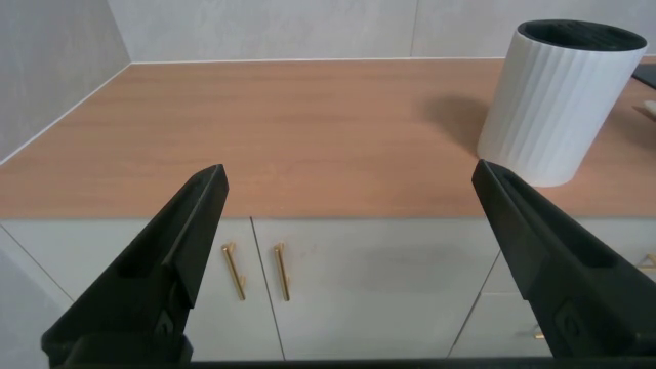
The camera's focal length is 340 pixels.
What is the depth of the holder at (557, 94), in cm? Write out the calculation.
Actual span ≈ 14.6 cm
Edge pixels: (503, 66), (604, 120)
Span in the image = sqrt((604 - 503)^2 + (120 - 66)^2) = 115 px
Depth = focal length * actual span / span in the image = 340 * 14.6 / 115 = 43.2 cm
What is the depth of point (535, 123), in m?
0.446
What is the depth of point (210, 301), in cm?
66.0
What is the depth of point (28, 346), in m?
0.613
